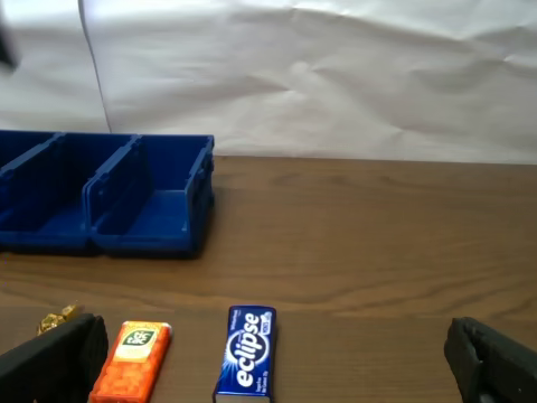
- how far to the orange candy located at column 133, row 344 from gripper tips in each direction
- 4.3 in left, then 5.6 in down, then 4.4 in forward
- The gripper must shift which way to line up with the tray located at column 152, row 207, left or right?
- left
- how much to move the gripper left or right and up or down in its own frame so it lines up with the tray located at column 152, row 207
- 6.6 in left, then 5.8 in down
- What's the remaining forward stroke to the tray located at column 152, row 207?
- 12.9 in
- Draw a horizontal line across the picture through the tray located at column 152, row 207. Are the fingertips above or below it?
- below
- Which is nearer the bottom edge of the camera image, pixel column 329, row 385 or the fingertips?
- pixel column 329, row 385
